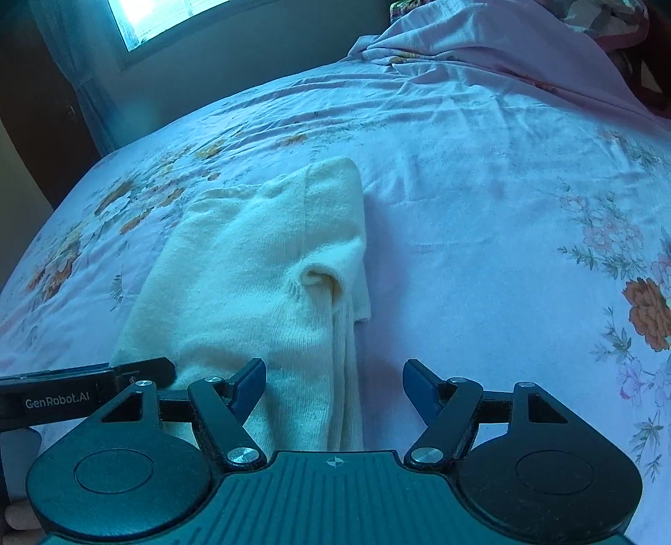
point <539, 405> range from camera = 7 cm
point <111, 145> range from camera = 141 cm
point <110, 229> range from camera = 42 cm
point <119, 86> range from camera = 126 cm
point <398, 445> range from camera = 14 cm
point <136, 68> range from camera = 122 cm
